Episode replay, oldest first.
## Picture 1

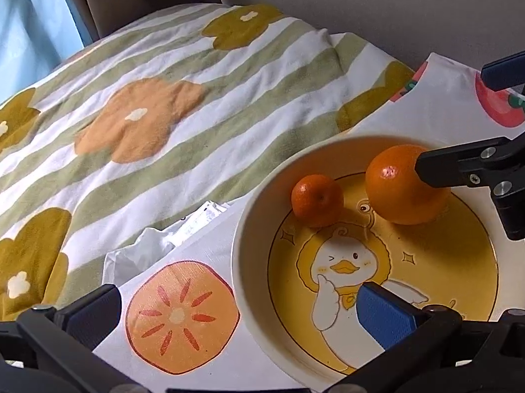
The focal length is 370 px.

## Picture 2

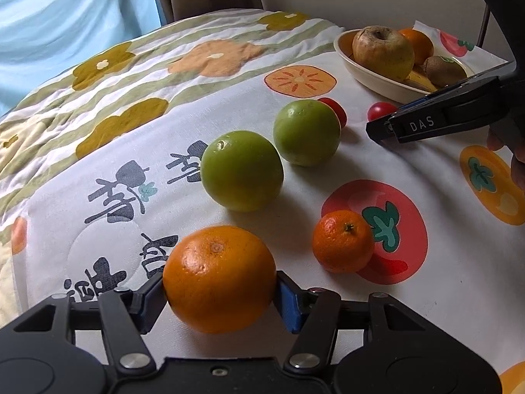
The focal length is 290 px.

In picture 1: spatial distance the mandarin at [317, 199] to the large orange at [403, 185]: 5.9 cm
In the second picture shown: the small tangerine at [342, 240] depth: 15.1 cm
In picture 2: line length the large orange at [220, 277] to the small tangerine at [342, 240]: 7.4 cm
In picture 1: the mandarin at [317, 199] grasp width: 3.7 cm
